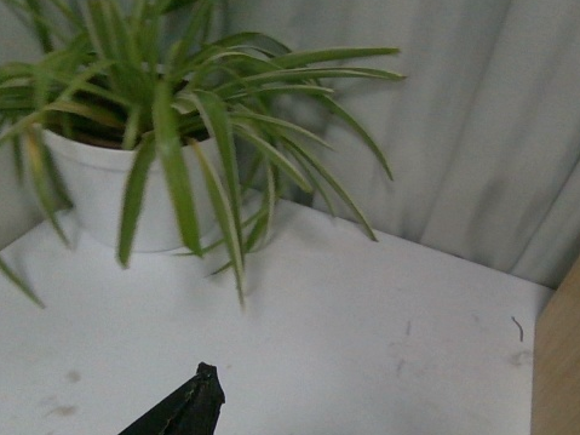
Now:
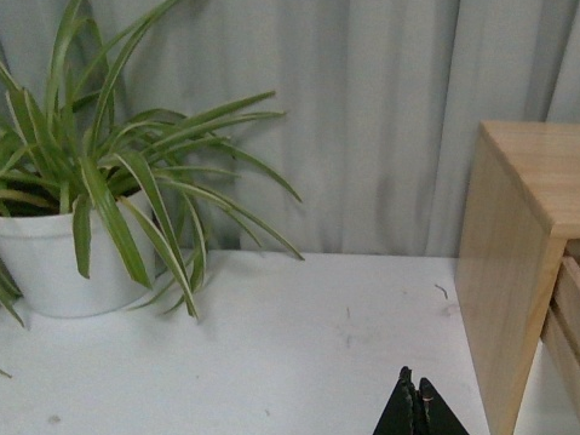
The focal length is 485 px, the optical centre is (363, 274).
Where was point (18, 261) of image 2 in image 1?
[72, 182]
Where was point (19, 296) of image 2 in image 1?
[73, 207]
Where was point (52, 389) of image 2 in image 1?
[79, 336]
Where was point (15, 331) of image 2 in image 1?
[59, 249]
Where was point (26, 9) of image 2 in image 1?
out of view
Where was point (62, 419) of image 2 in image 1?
[81, 378]
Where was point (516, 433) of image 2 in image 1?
out of view
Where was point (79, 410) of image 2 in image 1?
[100, 371]
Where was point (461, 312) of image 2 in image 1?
[534, 365]
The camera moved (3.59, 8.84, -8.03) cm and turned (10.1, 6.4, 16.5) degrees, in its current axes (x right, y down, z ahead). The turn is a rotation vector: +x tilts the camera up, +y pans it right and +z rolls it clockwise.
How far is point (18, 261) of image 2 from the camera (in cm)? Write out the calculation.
Match in image 1: (72, 182)
Lens distortion: small
With the camera's turn undone = (72, 182) rotated by (-10.1, -6.4, -16.5) degrees = (-9, 364)
Shift in y = 364 - 261 = 103 px
Pixels from centre = 364 - 274 = 90 px
Depth = (focal length * move down - pixels from centre * move ahead) / shift = (485 * 8.84 - 90 * (-8.03)) / 103 = (4287.4 - (-722.7)) / 103 = 5010.1 / 103 = 48.6 cm
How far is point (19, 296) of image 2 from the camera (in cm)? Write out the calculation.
Match in image 1: (73, 207)
Lens distortion: small
With the camera's turn undone = (73, 207) rotated by (-10.1, -6.4, -16.5) degrees = (-3, 390)
Shift in y = 390 - 296 = 94 px
Pixels from centre = 390 - 274 = 116 px
Depth = (focal length * move down - pixels from centre * move ahead) / shift = (485 * 8.84 - 116 * (-8.03)) / 94 = (4287.4 - (-931.48)) / 94 = 5218.88 / 94 = 55.5 cm
